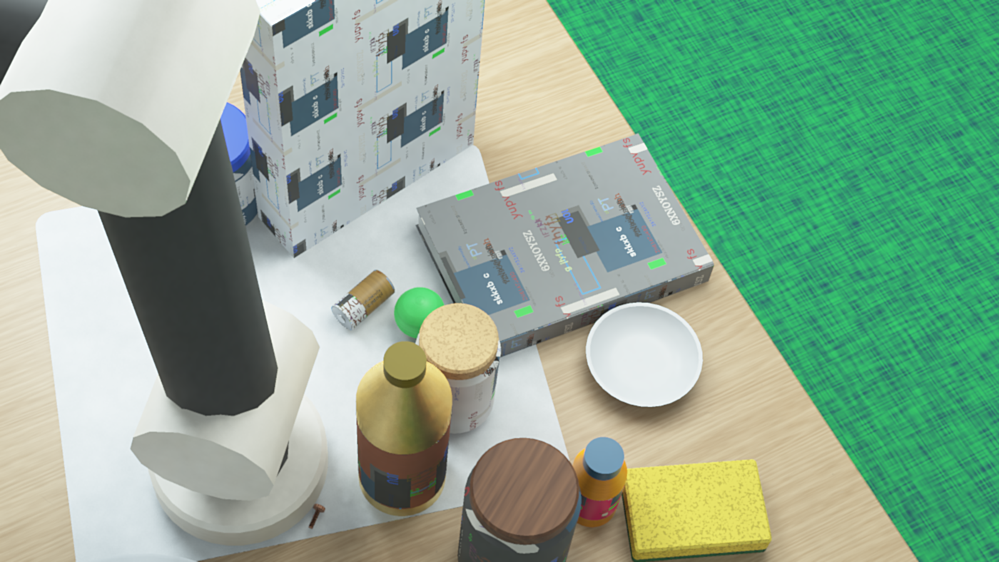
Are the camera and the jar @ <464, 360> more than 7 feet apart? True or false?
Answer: False.
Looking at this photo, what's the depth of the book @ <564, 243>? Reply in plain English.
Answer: Along the camera's viewing axis, the book @ <564, 243> is 4.4 feet out.
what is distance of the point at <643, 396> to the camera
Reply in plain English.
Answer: The depth of the point at <643, 396> is 4.3 feet.
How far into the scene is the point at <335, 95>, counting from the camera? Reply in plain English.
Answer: The camera's distance to the point at <335, 95> comes out to 4.0 feet.
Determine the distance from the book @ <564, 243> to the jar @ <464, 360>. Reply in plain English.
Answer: The direct distance between the book @ <564, 243> and the jar @ <464, 360> works out to 0.6 feet.
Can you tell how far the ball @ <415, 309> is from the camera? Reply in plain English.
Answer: The picture puts the ball @ <415, 309> at a depth of 4.2 feet.
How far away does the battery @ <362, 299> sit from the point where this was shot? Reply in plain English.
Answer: In camera coordinates, the battery @ <362, 299> has a depth of 4.3 feet.
